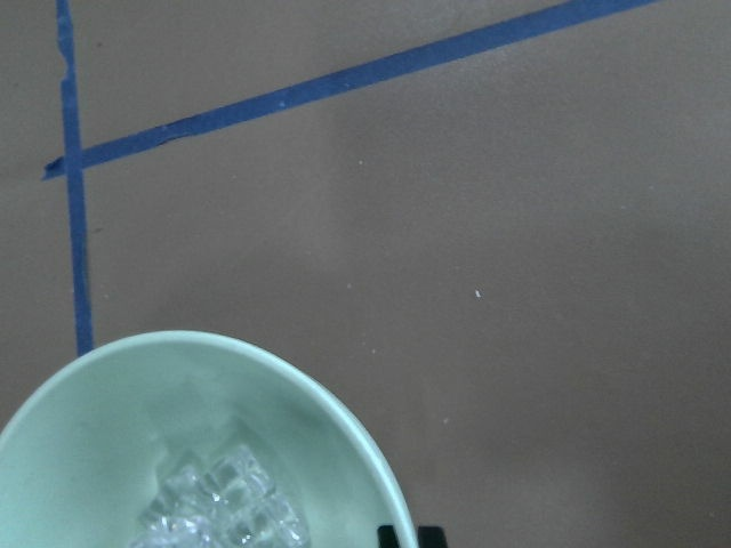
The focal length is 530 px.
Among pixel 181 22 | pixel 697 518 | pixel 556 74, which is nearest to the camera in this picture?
pixel 697 518

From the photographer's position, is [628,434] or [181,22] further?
[181,22]

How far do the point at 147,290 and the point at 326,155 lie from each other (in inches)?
4.07

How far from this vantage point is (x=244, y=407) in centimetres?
19.6

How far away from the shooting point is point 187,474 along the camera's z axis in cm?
19.9

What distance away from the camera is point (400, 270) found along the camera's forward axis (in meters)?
0.213

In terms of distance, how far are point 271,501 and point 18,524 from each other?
0.088 meters

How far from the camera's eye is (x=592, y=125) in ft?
0.656

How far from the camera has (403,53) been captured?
22.3 centimetres

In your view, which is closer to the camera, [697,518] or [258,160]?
[697,518]

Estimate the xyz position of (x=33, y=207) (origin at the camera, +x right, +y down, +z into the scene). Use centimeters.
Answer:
(-16.9, -3.3, 26.8)

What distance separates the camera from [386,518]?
0.616 feet

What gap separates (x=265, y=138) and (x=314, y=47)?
46 mm

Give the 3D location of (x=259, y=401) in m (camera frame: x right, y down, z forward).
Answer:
(-0.040, 0.048, 0.195)

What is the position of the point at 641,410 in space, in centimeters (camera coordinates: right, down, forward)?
(9.6, 4.9, 18.5)

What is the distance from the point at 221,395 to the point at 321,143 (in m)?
0.112

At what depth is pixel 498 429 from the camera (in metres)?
0.197

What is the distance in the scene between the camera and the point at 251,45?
0.797 feet

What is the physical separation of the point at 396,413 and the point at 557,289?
7.8cm

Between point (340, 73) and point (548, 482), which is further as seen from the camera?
point (340, 73)

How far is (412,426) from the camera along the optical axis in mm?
205

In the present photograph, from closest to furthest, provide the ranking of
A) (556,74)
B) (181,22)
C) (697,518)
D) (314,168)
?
(697,518) → (556,74) → (314,168) → (181,22)

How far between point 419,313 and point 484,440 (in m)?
0.053
